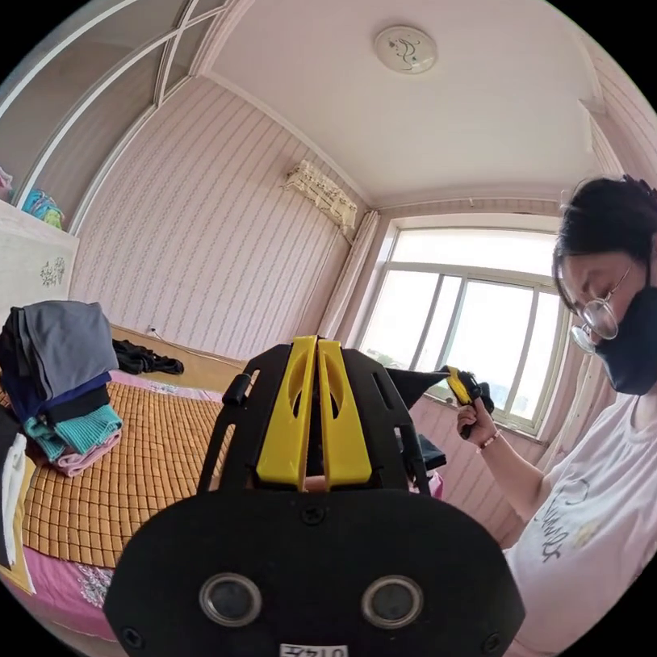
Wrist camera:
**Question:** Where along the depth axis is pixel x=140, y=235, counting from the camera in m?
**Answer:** 1.56 metres

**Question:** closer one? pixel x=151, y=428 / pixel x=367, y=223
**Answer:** Pixel x=151, y=428

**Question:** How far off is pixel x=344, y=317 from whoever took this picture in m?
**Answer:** 2.97 metres

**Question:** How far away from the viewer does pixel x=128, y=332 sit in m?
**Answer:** 1.55 metres

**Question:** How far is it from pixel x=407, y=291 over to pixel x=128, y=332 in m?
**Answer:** 3.12 metres

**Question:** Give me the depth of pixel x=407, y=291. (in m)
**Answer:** 2.83 metres

